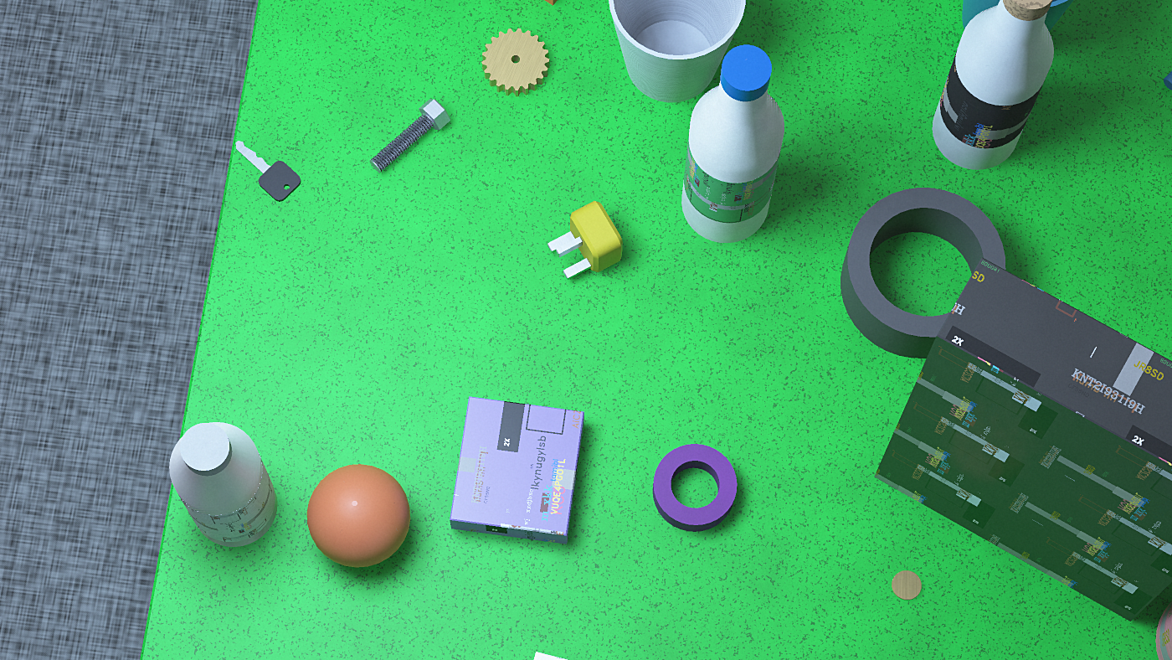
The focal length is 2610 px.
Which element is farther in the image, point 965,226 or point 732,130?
point 965,226

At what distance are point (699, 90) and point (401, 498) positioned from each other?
0.361 meters

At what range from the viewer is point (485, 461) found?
67.27 inches

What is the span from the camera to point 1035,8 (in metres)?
1.585

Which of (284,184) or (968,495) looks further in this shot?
(284,184)

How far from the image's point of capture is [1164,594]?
1711mm

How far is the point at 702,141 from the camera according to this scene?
164.7 centimetres

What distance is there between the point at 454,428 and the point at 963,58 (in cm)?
41.3

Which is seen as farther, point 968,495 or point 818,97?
point 818,97

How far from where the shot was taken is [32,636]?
2.574 m

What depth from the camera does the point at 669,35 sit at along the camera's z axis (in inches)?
71.86

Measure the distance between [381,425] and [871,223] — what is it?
0.353 m

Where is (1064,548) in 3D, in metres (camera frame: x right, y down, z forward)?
(0.301, 0.137, 1.644)

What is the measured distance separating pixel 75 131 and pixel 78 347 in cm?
23.6

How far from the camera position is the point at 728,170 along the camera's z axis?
5.426 ft

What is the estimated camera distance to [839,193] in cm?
179.4

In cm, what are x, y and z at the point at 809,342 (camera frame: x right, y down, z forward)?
(15.0, 0.8, 176.2)
